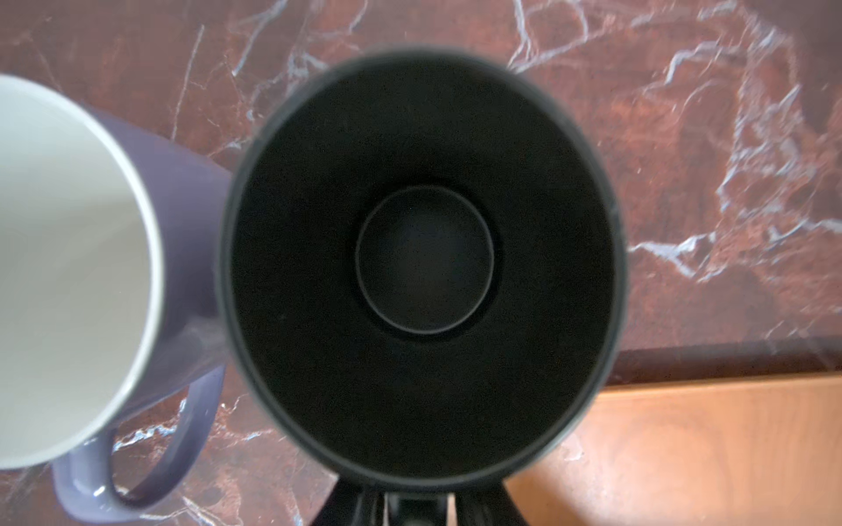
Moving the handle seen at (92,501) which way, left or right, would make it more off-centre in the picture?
left
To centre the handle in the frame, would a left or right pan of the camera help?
left
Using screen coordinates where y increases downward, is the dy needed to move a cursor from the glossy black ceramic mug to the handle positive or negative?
positive
